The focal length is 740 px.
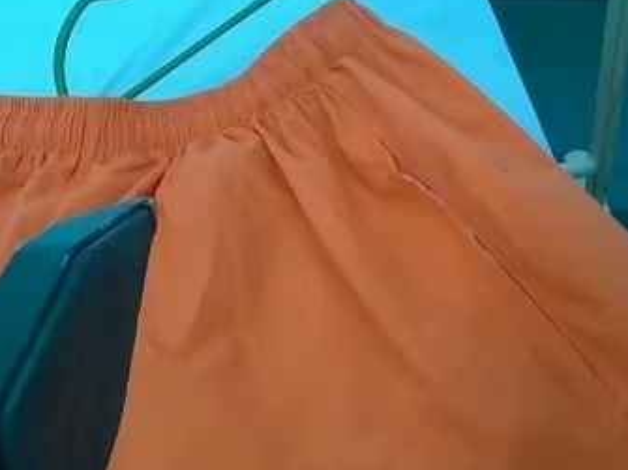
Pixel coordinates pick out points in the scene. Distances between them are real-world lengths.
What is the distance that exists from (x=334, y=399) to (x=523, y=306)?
6.9 centimetres

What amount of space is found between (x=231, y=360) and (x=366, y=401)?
48 mm

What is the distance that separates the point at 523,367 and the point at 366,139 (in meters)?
0.106

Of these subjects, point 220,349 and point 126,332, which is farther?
point 220,349

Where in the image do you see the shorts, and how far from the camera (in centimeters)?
(345,354), 25.1 centimeters

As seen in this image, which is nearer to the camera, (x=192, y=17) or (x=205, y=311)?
(x=205, y=311)

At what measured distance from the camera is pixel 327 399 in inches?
9.60

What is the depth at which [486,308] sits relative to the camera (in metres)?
0.247

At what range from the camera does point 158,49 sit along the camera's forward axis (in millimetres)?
415

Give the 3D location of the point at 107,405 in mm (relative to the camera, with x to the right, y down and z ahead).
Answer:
(-24, 19, 86)

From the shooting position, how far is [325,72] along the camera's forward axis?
0.312m

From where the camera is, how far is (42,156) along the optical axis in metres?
0.324

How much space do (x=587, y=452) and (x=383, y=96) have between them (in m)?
0.147

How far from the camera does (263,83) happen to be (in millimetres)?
320

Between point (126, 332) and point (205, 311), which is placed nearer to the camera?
point (126, 332)

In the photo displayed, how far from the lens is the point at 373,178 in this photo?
0.280 m

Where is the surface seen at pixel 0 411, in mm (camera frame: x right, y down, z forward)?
(-27, 15, 64)

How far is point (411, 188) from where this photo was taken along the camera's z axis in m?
0.273
